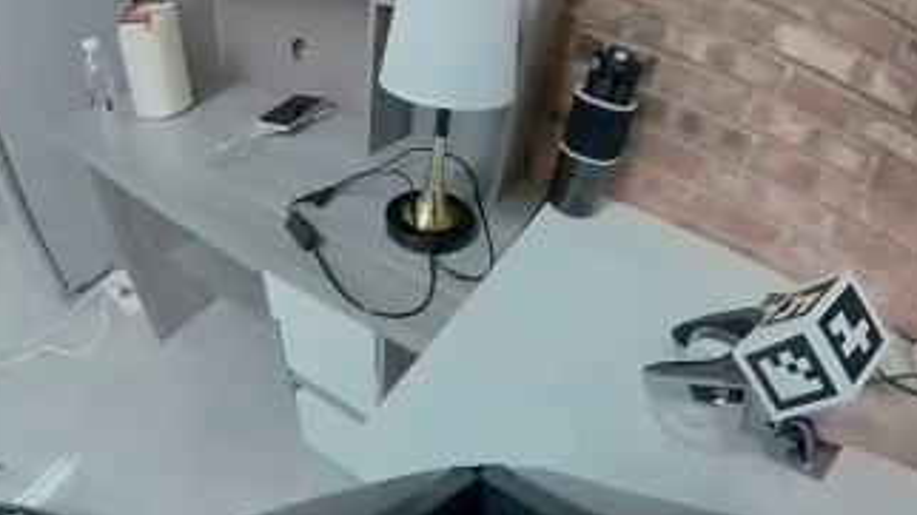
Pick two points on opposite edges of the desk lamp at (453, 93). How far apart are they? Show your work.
Actual span ~ 14.0 cm
Endpoints: (379, 77), (504, 105)
Span in the image = sqrt((504 - 379)**2 + (105 - 77)**2) = 128 px
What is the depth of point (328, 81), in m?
0.876
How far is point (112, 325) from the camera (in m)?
1.159
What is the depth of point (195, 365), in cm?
112.3
